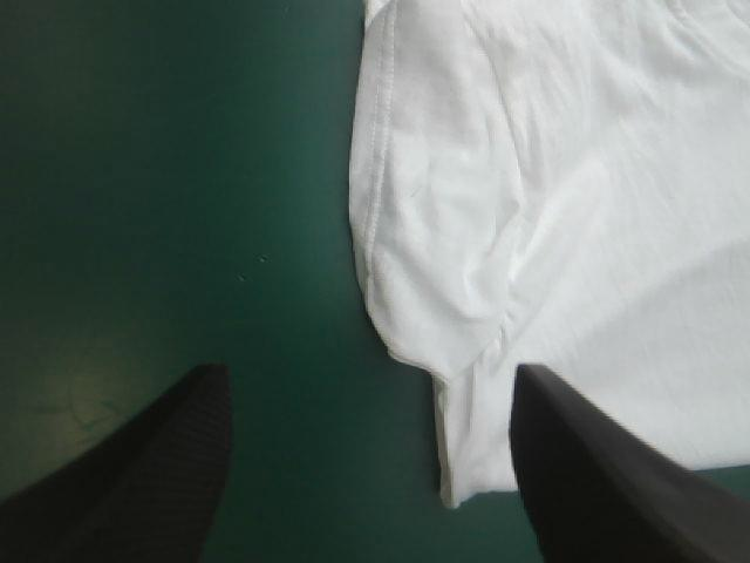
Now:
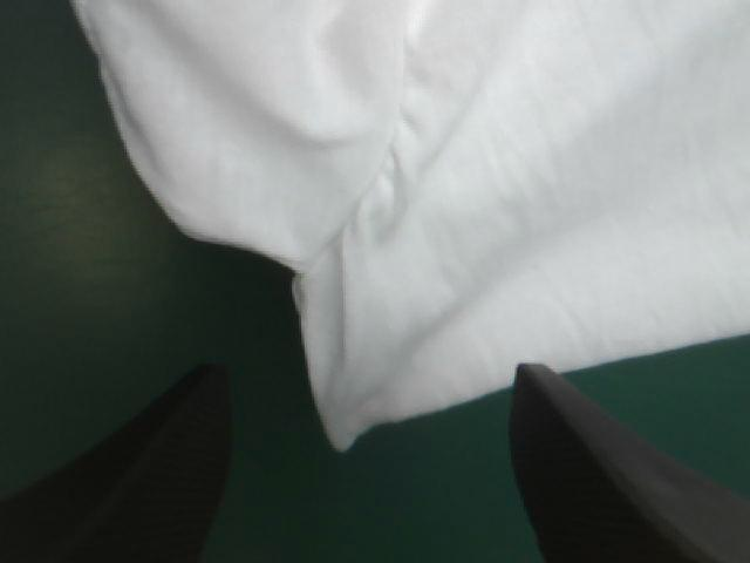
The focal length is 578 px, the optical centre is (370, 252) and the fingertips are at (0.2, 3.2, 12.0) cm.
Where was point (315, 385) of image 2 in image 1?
[449, 451]
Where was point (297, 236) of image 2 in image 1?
[450, 364]
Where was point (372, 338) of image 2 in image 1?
[482, 427]
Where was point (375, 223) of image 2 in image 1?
[490, 362]
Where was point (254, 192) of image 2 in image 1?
[434, 339]
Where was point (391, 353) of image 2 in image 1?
[490, 439]
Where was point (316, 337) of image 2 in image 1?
[453, 422]
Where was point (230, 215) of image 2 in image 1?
[421, 349]
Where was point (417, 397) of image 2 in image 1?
[501, 474]
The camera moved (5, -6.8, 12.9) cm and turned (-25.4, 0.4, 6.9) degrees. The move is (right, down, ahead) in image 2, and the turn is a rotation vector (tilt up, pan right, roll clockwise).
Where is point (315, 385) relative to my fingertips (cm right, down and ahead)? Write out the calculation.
Match in image 1: (449, 451)
Lens distortion: small
With the camera's turn undone = (449, 451) rotated by (25.4, -0.4, -6.9) degrees = (448, 178)
Parallax in y = 178 - 385 = -207 px
Pixels from centre = 178 - 252 = -74 px
Depth = (focal length * move down - pixels from centre * move ahead) / parallax = (578 * (-6.8) - (-74) * 12.9) / (-207) = (-3930.4 - (-954.6)) / (-207) = -2975.8 / (-207) = 14.4 cm
Right of the camera = (x - centre x) * depth / focal length = (315 - 370) * 14.4 / 578 = -1.4 cm
Down from the camera = (y - centre y) * depth / focal length = (385 - 252) * 14.4 / 578 = 3.3 cm
Offset = (right, down, depth) - fingertips = (-1.4, 3.3, 14.4) - (0.2, 3.2, 12.0) = (-1.6, 0.1, 2.4) cm
Is that point where the fingertips would close? no
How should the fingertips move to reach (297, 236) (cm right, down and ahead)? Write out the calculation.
Match in image 1: (450, 364)
Lens distortion: small
With the camera's turn undone = (450, 364) rotated by (25.4, -0.4, -6.9) degrees = (444, 93)
Parallax in x = 444 - 297 = 147 px
Pixels from centre = 444 - 370 = 74 px
Depth = (focal length * move right - pixels from centre * move ahead) / parallax = (578 * 5 - 74 * 12.9) / 147 = (2890 - 954.6) / 147 = 1935.4 / 147 = 13.2 cm
Right of the camera = (x - centre x) * depth / focal length = (297 - 370) * 13.2 / 578 = -1.7 cm
Down from the camera = (y - centre y) * depth / focal length = (236 - 252) * 13.2 / 578 = -0.4 cm
Offset = (right, down, depth) - fingertips = (-1.7, -0.4, 13.2) - (0.2, 3.2, 12.0) = (-1.9, -3.6, 1.2) cm
Is that point where the fingertips would close? no
